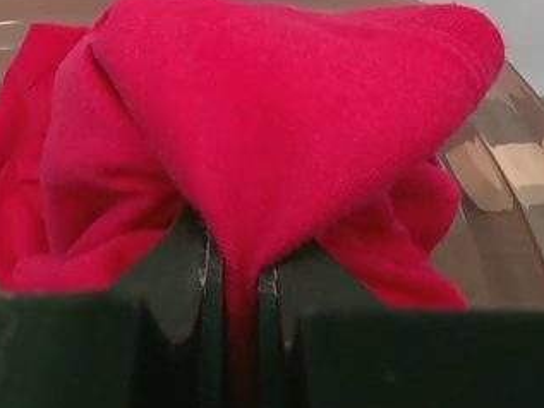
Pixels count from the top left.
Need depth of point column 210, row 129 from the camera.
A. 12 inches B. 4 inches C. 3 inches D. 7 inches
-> B
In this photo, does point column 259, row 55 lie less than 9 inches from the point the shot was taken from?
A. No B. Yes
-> B
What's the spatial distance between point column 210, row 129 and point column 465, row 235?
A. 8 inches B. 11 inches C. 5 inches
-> A
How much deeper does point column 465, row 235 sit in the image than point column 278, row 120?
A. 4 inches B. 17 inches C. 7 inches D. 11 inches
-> C
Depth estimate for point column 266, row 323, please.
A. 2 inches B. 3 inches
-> B
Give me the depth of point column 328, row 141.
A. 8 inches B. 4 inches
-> B
